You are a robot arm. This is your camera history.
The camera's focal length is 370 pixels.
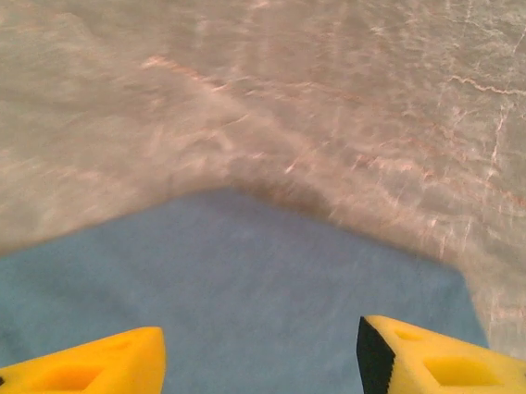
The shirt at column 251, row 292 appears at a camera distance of 16 cm.
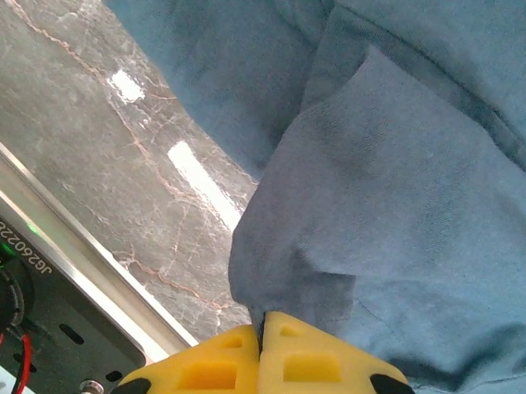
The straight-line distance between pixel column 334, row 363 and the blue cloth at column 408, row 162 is 10 cm.
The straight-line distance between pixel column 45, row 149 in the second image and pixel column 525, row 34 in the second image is 19 cm.
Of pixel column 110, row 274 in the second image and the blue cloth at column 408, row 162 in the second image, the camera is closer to the blue cloth at column 408, row 162 in the second image.
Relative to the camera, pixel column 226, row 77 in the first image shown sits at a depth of 15 cm.
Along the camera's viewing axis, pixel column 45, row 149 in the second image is 16 cm out.
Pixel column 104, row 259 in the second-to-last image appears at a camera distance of 16 cm.
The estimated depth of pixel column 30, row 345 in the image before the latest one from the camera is 16 cm.
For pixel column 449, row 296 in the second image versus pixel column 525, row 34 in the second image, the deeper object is pixel column 449, row 296 in the second image.
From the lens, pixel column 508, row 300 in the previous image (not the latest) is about 16 cm away.
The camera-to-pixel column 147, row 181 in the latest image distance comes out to 16 cm.
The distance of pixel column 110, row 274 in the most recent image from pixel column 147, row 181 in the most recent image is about 6 cm.
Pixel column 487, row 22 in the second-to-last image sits 15 cm from the camera.
